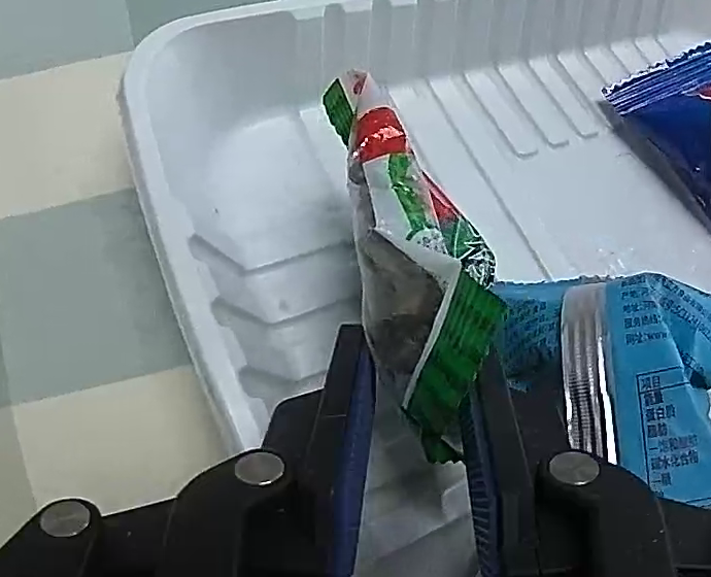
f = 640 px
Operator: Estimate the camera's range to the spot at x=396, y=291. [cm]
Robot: approximately 11.4 cm
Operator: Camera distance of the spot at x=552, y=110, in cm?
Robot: approximately 20.2 cm
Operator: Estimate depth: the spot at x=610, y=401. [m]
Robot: approximately 0.118 m
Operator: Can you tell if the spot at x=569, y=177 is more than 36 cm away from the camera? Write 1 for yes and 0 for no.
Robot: 0
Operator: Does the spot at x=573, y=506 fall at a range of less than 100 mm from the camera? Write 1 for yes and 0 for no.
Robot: 1
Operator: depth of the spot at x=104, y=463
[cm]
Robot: approximately 13.8 cm
